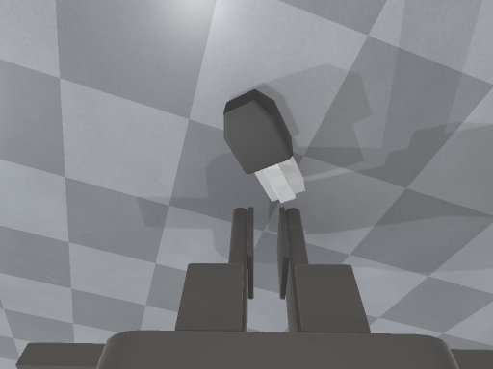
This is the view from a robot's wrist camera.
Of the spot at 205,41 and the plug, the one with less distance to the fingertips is the plug.
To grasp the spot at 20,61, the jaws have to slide left.
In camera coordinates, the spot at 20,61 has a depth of 8.9 cm.
